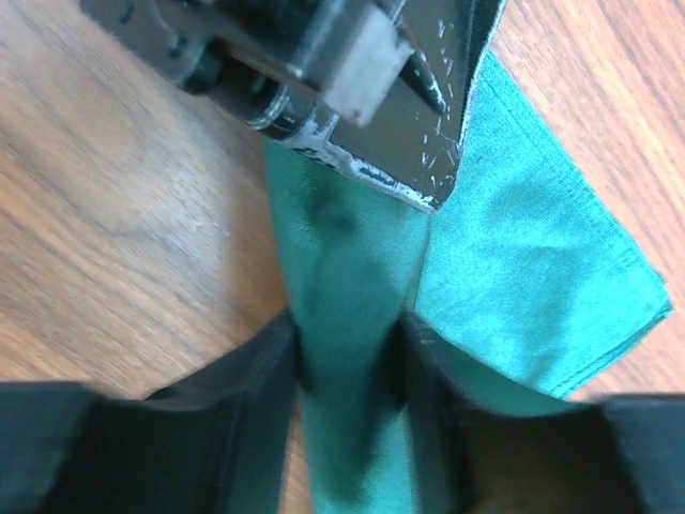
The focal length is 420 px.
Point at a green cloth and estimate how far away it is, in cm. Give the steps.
Location: (524, 272)
Edges: (302, 358), (567, 157)
Apparent span = √((567 − 302)² + (358 − 157)²) = 333 px
Actual span ≈ 11.2 cm
Distance from the camera = focal length × actual span ÷ apparent span = 420 × 11.2 ÷ 333 = 14.1 cm
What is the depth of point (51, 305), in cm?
14.0
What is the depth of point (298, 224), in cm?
12.3
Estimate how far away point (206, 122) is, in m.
0.128
